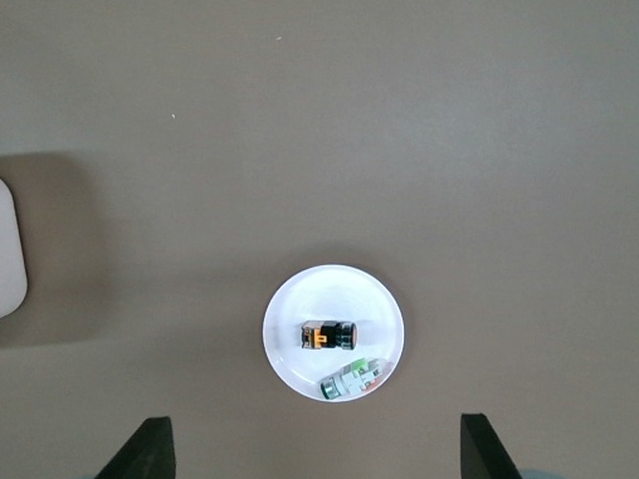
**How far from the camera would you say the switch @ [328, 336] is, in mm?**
615 mm

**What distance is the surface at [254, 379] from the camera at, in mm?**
666 mm

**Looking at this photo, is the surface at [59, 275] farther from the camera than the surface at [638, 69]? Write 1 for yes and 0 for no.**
1

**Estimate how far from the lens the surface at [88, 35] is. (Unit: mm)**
641 mm

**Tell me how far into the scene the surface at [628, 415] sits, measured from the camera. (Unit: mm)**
622 mm

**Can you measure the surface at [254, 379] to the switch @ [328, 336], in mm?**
131 mm

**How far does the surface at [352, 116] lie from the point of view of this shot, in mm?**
619 mm

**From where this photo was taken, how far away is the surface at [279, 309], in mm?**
648 mm

